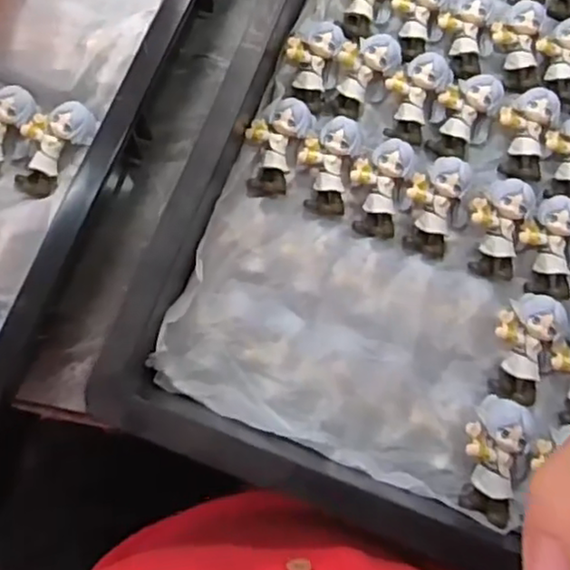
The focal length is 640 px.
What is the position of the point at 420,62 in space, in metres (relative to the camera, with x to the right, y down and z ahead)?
(0.091, -0.150, 0.413)

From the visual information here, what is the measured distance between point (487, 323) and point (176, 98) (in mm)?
263

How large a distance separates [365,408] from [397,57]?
0.727 ft

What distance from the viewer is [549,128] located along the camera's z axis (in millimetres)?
429

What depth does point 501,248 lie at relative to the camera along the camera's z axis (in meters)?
0.413

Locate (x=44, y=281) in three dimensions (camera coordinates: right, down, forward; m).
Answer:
(-0.128, -0.005, 0.347)

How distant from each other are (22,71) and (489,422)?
357 mm

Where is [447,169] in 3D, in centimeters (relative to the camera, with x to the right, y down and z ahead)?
(10.3, -7.6, 40.6)

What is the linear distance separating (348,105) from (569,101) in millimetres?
156

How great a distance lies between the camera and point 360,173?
0.410m

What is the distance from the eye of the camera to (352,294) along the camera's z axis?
0.418m

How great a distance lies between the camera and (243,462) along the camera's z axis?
34.3cm

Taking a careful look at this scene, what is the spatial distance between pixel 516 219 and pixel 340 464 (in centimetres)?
18.0

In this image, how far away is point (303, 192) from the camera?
0.426 m

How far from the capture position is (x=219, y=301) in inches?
16.10

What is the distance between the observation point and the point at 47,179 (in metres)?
0.396

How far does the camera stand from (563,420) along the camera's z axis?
0.411m

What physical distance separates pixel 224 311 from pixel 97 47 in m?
0.186
